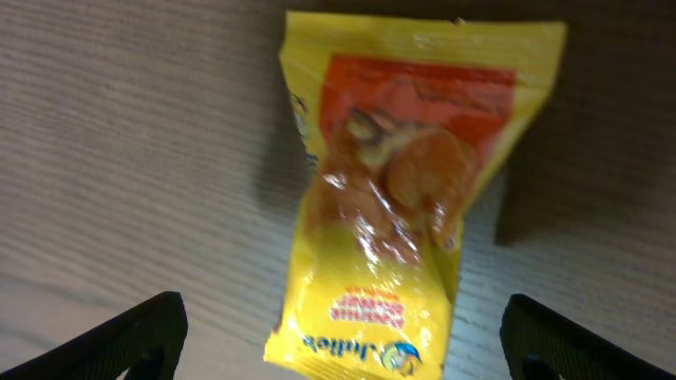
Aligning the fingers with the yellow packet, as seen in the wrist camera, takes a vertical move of 5.7 cm up.
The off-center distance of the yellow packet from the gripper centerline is 1.9 cm to the right.
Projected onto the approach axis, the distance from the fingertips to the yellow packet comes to 1.3 cm.
